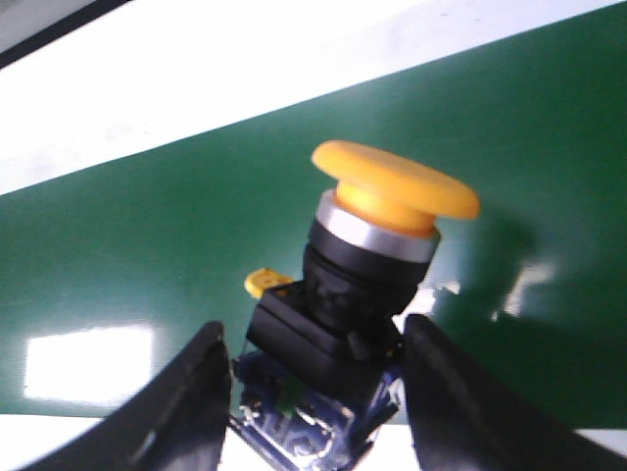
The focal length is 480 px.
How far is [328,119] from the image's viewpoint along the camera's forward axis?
0.231m

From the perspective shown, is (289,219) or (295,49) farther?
(295,49)

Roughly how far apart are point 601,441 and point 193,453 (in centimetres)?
14.6

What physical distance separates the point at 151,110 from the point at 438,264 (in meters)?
0.290

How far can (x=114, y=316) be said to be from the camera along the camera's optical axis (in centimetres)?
28.4

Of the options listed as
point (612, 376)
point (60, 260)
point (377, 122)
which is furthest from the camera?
point (60, 260)

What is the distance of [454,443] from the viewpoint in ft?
0.272

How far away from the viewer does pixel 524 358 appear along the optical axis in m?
0.179

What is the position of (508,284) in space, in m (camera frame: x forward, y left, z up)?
(0.185, -0.076, -0.023)

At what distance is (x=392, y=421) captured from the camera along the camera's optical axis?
0.684ft

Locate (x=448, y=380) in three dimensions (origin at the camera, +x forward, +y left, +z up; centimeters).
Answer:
(8.4, -2.4, -2.7)

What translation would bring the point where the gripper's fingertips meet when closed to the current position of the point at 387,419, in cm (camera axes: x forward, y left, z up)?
(0.3, -1.6, -1.6)

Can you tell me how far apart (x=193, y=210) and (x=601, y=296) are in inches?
7.65

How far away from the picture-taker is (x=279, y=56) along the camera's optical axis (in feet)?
1.115

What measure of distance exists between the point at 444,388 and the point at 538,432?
0.066 feet

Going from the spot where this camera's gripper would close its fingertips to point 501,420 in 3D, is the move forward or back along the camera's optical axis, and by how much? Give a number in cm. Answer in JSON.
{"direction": "back", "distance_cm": 4.5}

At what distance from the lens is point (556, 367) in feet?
0.569

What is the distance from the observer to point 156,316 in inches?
10.55

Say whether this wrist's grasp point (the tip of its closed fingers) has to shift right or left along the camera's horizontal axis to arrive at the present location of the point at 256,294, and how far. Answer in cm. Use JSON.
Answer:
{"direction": "left", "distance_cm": 1.8}

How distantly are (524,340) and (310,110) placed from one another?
0.139m

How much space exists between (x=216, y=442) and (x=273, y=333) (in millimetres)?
25

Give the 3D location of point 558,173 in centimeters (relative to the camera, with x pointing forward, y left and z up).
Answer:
(18.1, -9.3, 1.9)

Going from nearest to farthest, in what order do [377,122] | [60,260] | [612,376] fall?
1. [612,376]
2. [377,122]
3. [60,260]

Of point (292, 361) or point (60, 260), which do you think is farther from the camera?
point (60, 260)

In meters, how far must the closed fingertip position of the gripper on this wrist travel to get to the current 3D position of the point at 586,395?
0.109

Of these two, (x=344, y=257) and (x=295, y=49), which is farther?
(x=295, y=49)

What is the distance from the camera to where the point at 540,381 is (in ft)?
0.576
